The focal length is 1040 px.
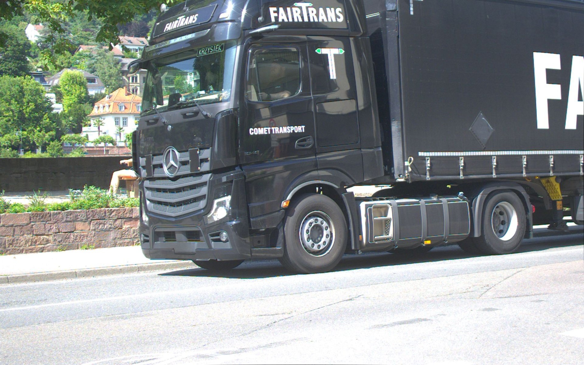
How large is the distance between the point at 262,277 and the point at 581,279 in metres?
3.90

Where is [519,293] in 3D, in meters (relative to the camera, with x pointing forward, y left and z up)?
(11.28, -2.48, -1.23)

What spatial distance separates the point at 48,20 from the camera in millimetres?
21677

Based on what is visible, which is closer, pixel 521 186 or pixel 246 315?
pixel 246 315

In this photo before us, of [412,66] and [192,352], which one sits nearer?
[192,352]

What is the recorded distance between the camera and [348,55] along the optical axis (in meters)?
13.9

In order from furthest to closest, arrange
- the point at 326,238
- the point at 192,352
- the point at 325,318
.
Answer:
the point at 326,238 > the point at 325,318 > the point at 192,352

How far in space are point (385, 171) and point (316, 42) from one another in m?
1.96

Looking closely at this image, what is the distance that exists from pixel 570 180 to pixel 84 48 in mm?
10395

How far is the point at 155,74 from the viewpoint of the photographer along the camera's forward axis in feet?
48.2

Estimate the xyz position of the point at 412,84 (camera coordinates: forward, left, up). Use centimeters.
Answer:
(1456, -171, 131)

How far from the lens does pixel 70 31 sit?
21.8 metres

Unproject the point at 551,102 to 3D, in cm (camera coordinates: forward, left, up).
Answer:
(1633, -410, 119)

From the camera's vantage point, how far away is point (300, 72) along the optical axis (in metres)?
13.9

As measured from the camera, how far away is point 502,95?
15594mm

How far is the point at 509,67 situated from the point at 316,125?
372 cm

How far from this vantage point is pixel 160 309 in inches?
406

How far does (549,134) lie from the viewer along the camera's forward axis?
16.1 metres

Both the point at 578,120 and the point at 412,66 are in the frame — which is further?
the point at 578,120

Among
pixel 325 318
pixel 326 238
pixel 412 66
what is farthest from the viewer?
pixel 412 66

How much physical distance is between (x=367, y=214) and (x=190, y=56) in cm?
321

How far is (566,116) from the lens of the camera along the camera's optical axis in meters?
16.5

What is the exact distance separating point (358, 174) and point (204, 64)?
2.95 meters
